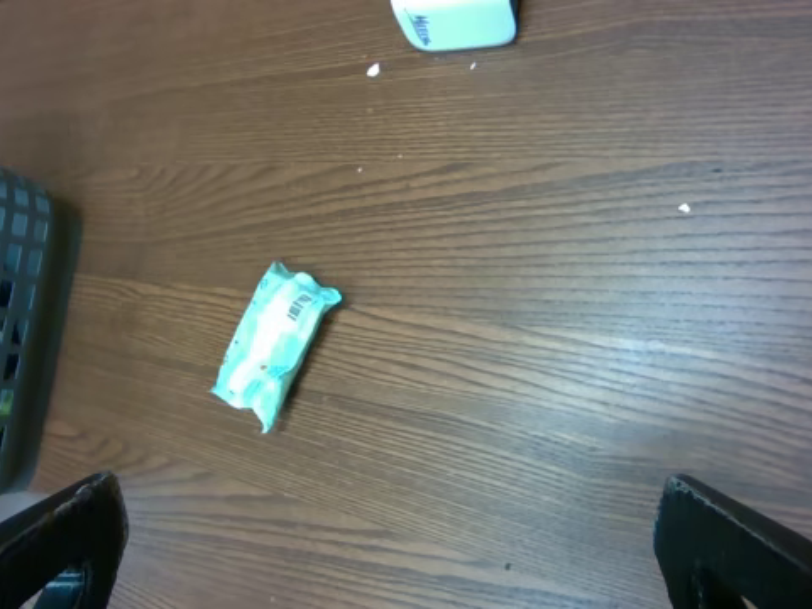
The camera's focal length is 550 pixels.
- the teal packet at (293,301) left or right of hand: Left.
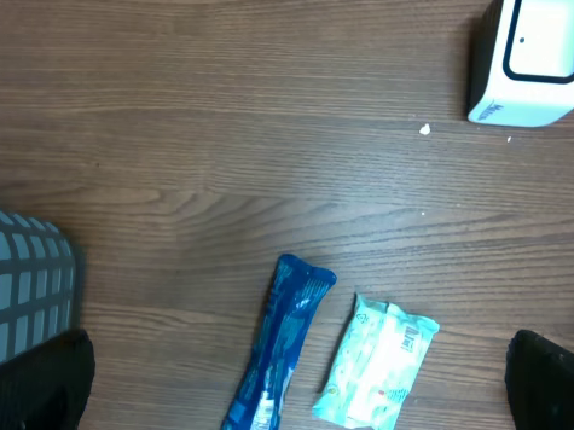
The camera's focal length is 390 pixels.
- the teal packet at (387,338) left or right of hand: Right.
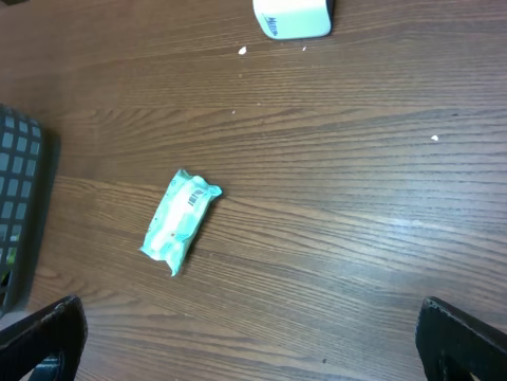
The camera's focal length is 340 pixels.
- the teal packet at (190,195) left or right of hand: Left.
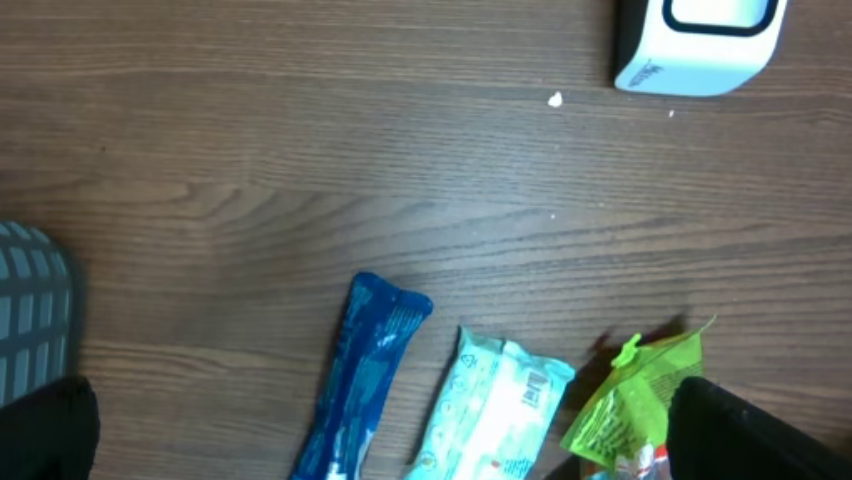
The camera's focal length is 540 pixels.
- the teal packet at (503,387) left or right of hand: Right.
